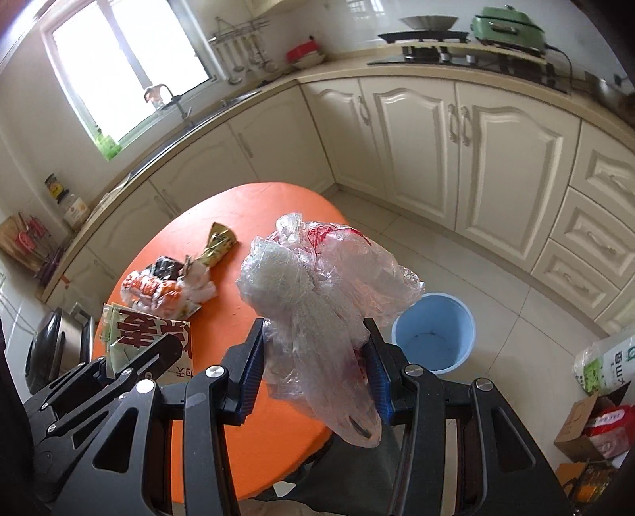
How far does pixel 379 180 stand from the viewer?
3.666 ft

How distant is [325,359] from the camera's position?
0.093 m

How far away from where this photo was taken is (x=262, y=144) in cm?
103.9

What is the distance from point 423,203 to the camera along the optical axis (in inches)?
38.80

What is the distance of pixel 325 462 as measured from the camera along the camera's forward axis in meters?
0.274

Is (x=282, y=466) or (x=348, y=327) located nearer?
(x=348, y=327)

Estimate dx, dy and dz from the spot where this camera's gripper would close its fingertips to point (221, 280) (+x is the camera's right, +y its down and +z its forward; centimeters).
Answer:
(-12.2, -1.0, 18.2)

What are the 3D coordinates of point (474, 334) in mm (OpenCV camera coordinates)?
(423, 194, 517)

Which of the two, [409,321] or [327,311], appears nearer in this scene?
[327,311]

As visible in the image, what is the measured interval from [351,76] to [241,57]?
909 mm

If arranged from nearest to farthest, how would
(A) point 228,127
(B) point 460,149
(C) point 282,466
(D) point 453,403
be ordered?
(D) point 453,403 < (C) point 282,466 < (B) point 460,149 < (A) point 228,127

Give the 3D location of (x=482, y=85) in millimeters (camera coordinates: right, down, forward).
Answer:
(460, -472, 408)

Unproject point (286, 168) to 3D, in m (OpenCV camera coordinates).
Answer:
(-0.131, -0.469, 1.185)

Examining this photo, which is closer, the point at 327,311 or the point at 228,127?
the point at 327,311

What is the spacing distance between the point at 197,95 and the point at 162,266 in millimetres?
1346

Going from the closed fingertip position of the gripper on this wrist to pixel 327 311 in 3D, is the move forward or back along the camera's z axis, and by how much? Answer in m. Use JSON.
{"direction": "back", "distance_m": 0.032}

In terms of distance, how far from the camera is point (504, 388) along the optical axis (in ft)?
1.829

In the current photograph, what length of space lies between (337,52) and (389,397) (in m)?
1.750

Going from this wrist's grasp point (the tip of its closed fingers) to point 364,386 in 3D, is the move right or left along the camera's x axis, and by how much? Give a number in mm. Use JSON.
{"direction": "right", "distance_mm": 22}

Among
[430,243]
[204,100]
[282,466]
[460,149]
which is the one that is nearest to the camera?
[282,466]

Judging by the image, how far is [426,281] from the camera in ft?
3.059

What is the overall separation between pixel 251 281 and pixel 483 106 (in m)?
0.761

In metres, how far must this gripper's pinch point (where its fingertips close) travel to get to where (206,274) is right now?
0.228

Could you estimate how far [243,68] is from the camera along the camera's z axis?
45.34 inches

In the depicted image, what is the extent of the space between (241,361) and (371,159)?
3.695ft

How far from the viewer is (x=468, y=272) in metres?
0.880

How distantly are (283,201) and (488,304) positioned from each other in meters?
0.871
